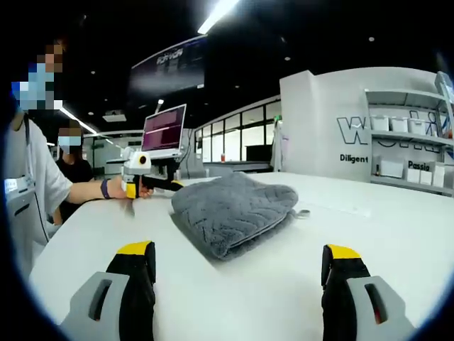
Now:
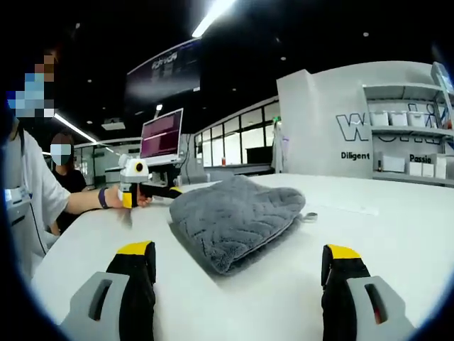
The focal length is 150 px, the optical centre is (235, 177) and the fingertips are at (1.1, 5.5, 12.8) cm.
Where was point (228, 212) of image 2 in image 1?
[227, 204]
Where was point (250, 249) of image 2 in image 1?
[246, 238]
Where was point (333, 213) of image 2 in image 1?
[325, 212]
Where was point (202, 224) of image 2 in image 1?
[203, 213]
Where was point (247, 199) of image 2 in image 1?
[245, 194]
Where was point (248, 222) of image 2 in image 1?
[245, 213]
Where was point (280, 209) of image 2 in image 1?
[275, 204]
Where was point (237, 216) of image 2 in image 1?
[235, 208]
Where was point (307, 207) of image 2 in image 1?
[300, 204]
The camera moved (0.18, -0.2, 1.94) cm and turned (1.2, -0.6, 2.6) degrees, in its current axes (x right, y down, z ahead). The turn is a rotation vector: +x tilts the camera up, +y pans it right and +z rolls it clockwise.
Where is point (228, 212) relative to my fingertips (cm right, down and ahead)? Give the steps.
In image 1: (227, 204)
Lens distortion: small
With the camera's turn undone = (227, 204) rotated by (-1.2, 0.6, -2.6) degrees = (230, 208)
Disparity in y = 208 - 212 = -4 px, too small to triangulate
Depth by eye: about 17.7 cm
Right of the camera = (x - centre x) * depth / focal length = (228 - 235) * 17.7 / 150 = -0.8 cm
Down from the camera = (y - centre y) * depth / focal length = (212 - 177) * 17.7 / 150 = 4.1 cm
Offset = (right, down, depth) - fingertips = (-0.8, 4.1, 17.7) - (1.1, 5.5, 12.8) = (-1.9, -1.4, 4.9) cm
Is that point where the fingertips would close? no
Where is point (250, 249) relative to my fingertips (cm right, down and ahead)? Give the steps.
In image 1: (246, 238)
Lens distortion: small
With the camera's turn undone = (246, 238) rotated by (-1.2, 0.6, -2.6) degrees = (251, 241)
Disparity in y = 241 - 249 = -8 px, too small to triangulate
Depth by eye: about 14.4 cm
Right of the camera: about 1.6 cm
Down from the camera: about 7.6 cm
Offset = (right, down, depth) - fingertips = (1.6, 7.6, 14.4) - (1.1, 5.5, 12.8) = (0.5, 2.1, 1.6) cm
Is that point where the fingertips would close? no
